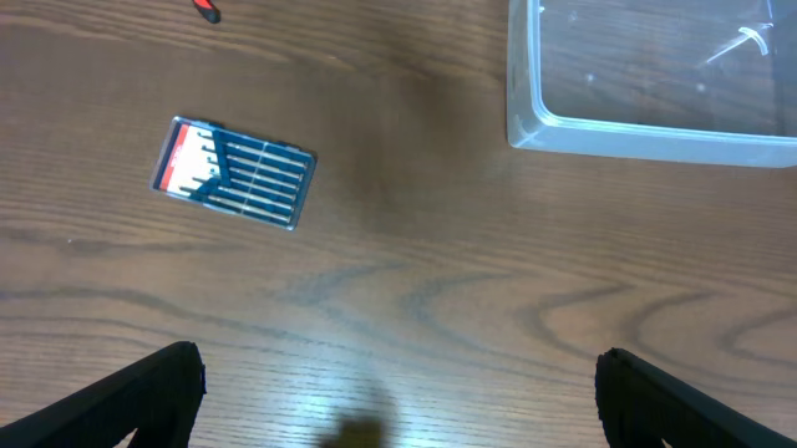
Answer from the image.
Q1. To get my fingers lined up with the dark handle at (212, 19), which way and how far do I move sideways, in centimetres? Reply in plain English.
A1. The lateral move that lines the hand up with the dark handle at (212, 19) is 18.0 cm to the left.

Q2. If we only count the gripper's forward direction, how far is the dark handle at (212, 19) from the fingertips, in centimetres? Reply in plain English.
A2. Along where the gripper points, the separation between its tips and the dark handle at (212, 19) is 35.7 cm.

